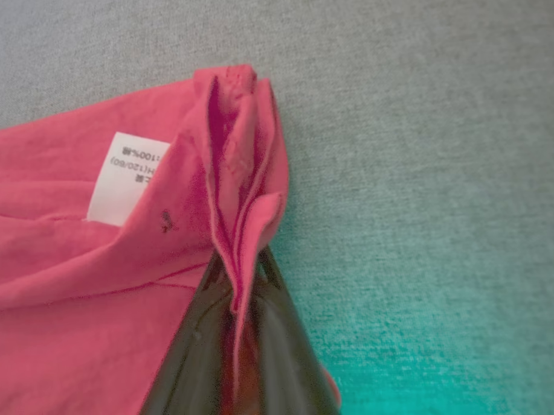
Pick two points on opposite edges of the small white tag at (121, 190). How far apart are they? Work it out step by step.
Real span: about 3.1 cm
Edges: (108, 223), (143, 137)
Span in pixels = sqrt((143 - 108)^2 + (223 - 137)^2) = 93 px
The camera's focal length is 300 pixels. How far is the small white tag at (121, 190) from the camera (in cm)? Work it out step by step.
Distance from the camera = focal length * real span / span in pixels = 300 * 3.1 / 93 = 10.0 cm
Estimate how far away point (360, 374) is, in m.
0.08
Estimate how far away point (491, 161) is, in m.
0.09
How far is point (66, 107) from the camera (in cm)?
14.0
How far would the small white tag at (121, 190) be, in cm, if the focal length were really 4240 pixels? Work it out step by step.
Distance from the camera = focal length * real span / span in pixels = 4240 * 3.1 / 93 = 141.3 cm
